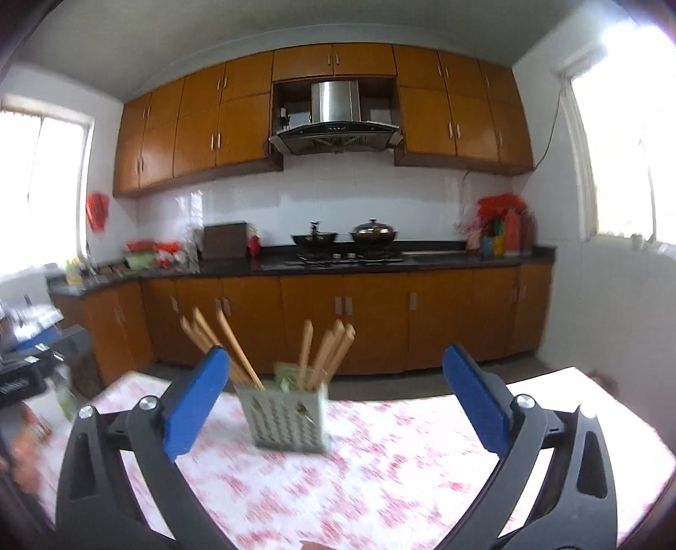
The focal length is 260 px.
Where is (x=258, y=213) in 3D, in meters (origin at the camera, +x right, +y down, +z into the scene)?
(-0.638, -0.515, 2.014)

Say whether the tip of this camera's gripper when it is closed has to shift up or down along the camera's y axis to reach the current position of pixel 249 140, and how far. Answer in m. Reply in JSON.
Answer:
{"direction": "up", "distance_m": 0.973}

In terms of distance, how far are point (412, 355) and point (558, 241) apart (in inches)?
53.94

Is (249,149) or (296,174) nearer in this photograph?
(249,149)

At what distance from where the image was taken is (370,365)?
1592 mm

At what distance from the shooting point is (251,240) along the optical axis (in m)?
1.984

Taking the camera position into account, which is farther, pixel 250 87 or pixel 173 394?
pixel 250 87

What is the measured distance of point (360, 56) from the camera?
140.0 centimetres

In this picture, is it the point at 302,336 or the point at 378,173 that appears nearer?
the point at 302,336

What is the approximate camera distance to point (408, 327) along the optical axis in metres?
1.533

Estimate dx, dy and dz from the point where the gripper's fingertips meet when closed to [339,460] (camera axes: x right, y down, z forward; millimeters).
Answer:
(3, 258, 212)

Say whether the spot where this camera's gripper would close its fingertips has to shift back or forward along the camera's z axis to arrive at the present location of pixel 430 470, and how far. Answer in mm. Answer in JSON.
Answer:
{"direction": "forward", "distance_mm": 170}

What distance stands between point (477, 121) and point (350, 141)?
38.62 inches

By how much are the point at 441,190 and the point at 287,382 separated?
202.2cm

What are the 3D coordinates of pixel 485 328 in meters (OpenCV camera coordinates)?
(0.995, 0.353, 1.517)

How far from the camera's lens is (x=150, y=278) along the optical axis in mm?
1539

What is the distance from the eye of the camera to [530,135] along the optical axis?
1.436m

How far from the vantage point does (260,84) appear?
1466 millimetres

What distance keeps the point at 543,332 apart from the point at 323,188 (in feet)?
6.865

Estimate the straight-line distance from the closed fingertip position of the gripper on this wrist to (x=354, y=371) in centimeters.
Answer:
158.8

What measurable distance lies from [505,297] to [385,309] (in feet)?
2.774

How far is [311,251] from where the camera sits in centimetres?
171.4

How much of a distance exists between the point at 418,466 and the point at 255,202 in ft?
6.809

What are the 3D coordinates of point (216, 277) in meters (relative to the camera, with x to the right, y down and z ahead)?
(-0.760, 0.007, 1.512)

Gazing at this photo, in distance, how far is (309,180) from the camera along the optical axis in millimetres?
1961
